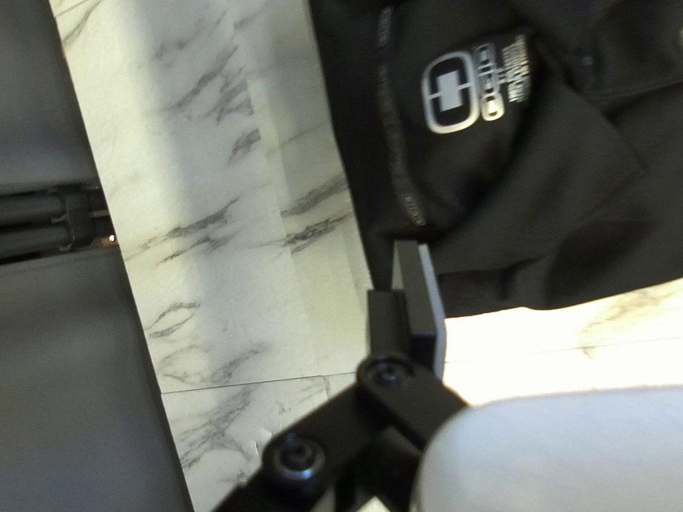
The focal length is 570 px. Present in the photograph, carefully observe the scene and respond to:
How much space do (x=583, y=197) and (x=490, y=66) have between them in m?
0.077

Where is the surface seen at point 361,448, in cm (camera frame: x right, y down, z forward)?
(0.3, 3.3, 9.9)

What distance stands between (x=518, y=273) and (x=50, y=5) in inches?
16.06

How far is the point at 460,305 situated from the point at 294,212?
0.425 ft

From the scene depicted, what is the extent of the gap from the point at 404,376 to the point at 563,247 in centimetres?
22.3

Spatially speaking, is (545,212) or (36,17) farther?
(36,17)

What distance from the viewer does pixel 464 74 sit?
27.4 cm

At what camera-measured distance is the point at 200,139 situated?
1.377ft

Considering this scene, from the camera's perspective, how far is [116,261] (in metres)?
0.483

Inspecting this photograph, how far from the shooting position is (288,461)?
0.094 metres

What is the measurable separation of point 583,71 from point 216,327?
0.304 m

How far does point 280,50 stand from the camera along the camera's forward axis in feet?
1.249

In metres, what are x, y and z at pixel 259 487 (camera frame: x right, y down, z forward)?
(-0.013, 0.038, 0.094)

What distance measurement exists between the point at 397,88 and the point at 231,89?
0.153 metres

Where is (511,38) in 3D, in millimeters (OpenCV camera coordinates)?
(78, -99, 267)

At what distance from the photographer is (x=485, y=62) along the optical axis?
10.65 inches

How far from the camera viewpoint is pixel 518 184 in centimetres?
27.8

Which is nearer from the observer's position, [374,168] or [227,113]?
[374,168]

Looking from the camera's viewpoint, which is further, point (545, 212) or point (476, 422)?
point (545, 212)

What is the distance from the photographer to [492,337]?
352mm

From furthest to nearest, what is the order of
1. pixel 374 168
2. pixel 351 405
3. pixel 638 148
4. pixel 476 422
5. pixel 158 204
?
1. pixel 158 204
2. pixel 374 168
3. pixel 638 148
4. pixel 351 405
5. pixel 476 422

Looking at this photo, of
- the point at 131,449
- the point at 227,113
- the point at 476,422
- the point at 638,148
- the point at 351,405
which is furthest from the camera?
the point at 131,449

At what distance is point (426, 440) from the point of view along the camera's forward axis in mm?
87
